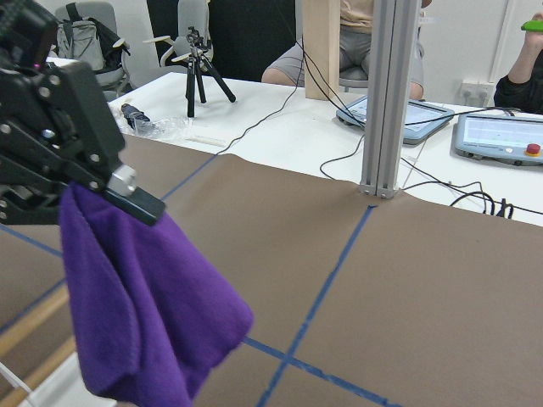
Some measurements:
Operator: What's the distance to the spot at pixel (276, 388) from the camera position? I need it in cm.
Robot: 47.5 cm
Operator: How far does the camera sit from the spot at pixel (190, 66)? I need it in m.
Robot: 1.349 m
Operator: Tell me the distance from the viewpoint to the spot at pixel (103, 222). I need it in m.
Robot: 0.254 m
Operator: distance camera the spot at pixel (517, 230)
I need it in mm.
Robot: 656 mm
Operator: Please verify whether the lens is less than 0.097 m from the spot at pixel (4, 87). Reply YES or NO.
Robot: NO
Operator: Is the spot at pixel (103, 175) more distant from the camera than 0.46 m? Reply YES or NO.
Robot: NO
